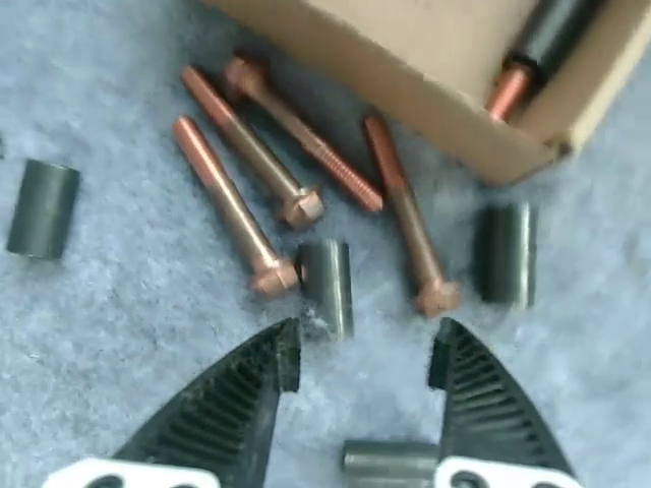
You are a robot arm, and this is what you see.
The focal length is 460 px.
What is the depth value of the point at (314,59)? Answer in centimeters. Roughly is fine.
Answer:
~16 cm
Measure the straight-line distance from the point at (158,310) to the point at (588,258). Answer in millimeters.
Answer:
~160 mm
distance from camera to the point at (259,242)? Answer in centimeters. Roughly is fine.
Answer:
~16 cm
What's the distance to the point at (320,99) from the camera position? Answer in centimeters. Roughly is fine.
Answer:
~17 cm
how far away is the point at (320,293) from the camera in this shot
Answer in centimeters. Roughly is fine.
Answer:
~16 cm
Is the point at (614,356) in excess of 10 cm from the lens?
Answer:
Yep
